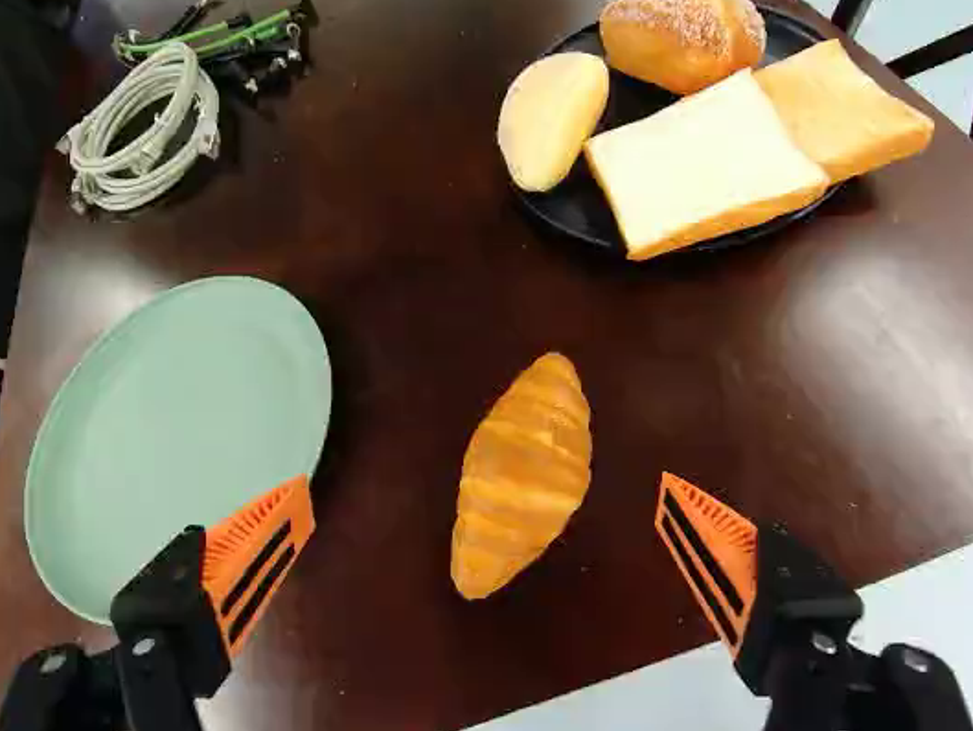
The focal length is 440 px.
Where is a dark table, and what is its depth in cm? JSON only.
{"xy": [411, 711], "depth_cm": 23.3}
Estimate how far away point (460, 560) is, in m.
0.225
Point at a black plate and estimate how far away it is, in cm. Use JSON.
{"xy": [578, 208], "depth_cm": 32.0}
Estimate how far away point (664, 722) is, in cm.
21.0
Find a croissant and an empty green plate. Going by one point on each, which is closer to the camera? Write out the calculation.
Croissant: at (523, 477), depth ~ 22.0 cm
Empty green plate: at (183, 431), depth ~ 32.7 cm
Compare the depths: 22.0 < 32.7
Closer to the camera: croissant
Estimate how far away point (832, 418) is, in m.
0.240
